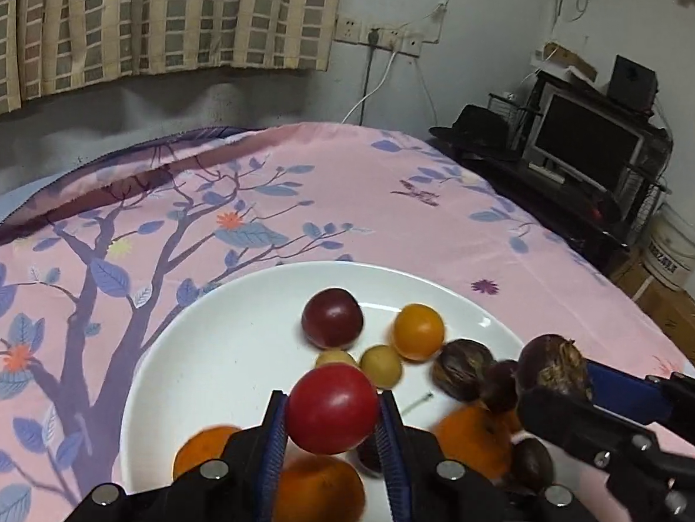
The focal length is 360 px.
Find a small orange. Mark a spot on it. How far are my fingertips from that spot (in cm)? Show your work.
Where the fingertips would meet: pixel (330, 407), depth ~ 13.1 cm
Small orange: pixel (418, 331), depth ~ 22.2 cm
Forward = object depth - fingertip depth = 22.2 - 13.1 = 9.1 cm
Right of the fingertips ~ 5.5 cm
Down from the fingertips ~ -2.4 cm
Distance = sqrt(forward**2 + right**2 + down**2) = sqrt(9.1**2 + 5.5**2 + (-2.4)**2) = 10.9 cm
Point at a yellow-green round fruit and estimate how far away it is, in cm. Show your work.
Pixel: (380, 362)
Opposite edges: (368, 348), (397, 383)
Size in pixels = sqrt((397 - 368)**2 + (383 - 348)**2) = 45 px
Actual size ~ 2.7 cm
Distance from the camera = focal length * actual size / size in pixels = 360 * 2.7 / 45 = 21.6 cm
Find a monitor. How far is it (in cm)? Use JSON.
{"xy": [595, 147], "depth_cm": 99.3}
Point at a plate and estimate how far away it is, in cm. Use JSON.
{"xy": [216, 365], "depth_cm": 20.6}
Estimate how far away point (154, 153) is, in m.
0.354
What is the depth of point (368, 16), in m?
0.813
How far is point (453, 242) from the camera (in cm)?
37.8
